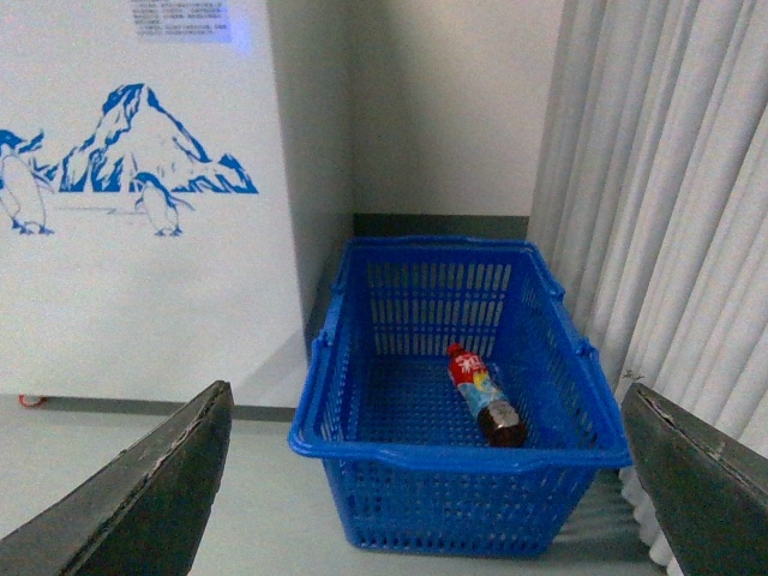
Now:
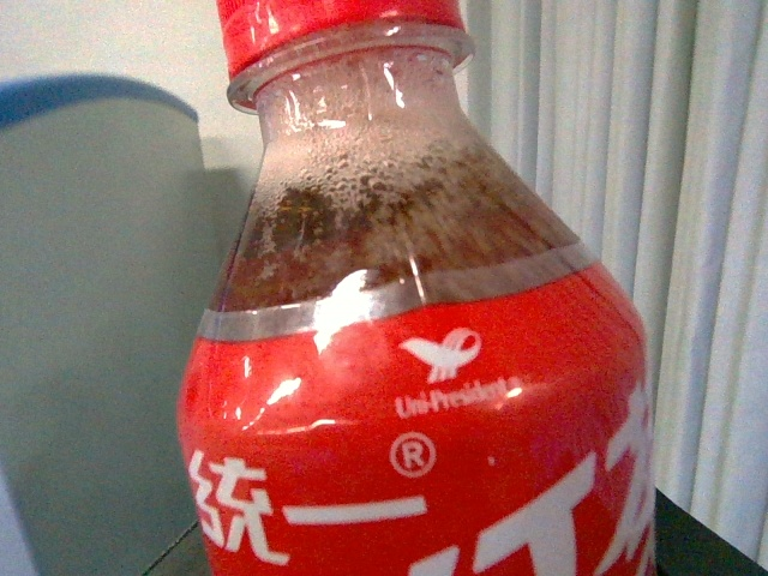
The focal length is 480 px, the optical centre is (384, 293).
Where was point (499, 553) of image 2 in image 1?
out of view
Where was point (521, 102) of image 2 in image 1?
out of view
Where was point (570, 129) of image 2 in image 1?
out of view
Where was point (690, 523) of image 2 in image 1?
on the gripper
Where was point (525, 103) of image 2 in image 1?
out of view
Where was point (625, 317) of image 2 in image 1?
out of view
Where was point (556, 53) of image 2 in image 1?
out of view
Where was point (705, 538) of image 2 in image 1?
on the gripper
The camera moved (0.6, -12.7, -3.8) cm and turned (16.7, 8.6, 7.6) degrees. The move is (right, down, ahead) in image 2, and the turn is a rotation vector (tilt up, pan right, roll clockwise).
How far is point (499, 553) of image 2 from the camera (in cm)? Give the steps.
Same point in image 1: out of view, so can't triangulate
Depth ≈ 6.2 cm
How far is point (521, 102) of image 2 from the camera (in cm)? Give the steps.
Same point in image 1: out of view, so can't triangulate
Depth ≈ 64.6 cm
